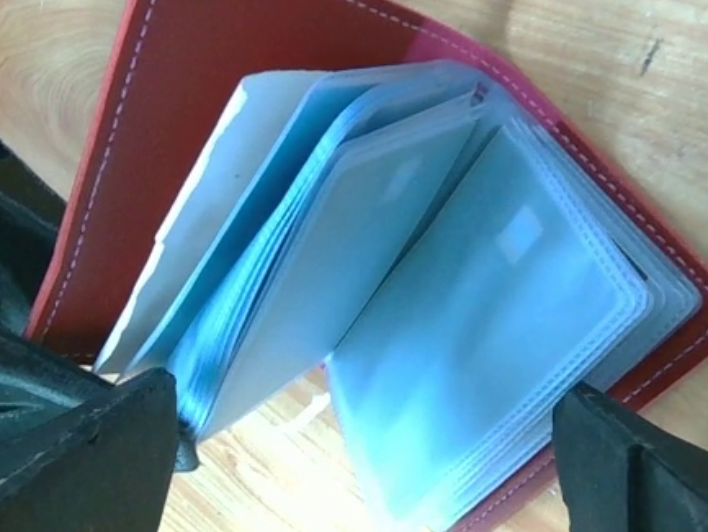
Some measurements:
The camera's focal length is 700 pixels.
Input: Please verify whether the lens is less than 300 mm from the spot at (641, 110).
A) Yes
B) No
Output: A) Yes
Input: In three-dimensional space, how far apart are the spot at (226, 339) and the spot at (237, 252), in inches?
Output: 0.7 in.
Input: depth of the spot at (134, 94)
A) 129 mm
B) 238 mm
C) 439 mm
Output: A) 129 mm
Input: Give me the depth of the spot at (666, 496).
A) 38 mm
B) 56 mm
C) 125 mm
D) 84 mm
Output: D) 84 mm
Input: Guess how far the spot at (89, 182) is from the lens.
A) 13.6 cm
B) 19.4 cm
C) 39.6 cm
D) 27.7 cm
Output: A) 13.6 cm
